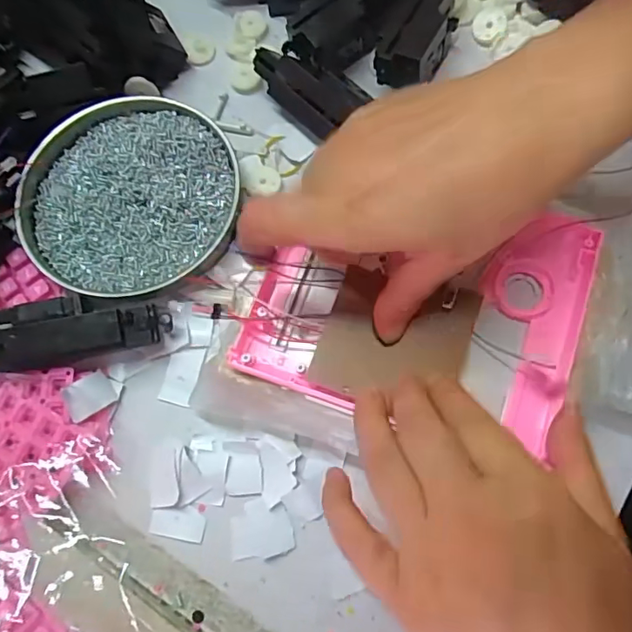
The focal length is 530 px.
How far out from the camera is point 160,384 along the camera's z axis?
30.9 cm

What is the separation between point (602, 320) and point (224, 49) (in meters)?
0.309

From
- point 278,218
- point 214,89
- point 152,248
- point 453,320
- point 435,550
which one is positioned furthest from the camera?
point 214,89

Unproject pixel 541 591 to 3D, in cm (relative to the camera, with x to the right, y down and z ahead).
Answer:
(7.3, 8.9, 17.0)

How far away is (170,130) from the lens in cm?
34.0

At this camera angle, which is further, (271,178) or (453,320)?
(271,178)

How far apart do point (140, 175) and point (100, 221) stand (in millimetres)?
39

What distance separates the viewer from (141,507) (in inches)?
11.38

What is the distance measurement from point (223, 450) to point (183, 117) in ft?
0.691

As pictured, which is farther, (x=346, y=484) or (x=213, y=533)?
(x=213, y=533)

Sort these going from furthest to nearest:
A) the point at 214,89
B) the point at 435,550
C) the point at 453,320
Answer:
the point at 214,89 → the point at 453,320 → the point at 435,550

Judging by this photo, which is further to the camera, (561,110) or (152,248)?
(152,248)

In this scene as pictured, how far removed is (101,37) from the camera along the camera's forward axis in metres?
0.341

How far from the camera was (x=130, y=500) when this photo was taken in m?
0.291

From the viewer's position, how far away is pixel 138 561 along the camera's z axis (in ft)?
0.923

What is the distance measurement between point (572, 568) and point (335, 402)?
0.124 metres

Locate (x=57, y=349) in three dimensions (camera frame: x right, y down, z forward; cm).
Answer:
(-14.3, 1.8, 29.0)

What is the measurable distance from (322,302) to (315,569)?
0.140 metres

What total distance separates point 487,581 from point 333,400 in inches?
4.32

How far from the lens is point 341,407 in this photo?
0.861 feet

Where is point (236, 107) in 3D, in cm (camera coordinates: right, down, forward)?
(-5.5, -14.4, 36.5)

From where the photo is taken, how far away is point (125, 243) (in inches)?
13.11

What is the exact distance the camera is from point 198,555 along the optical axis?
28.0cm
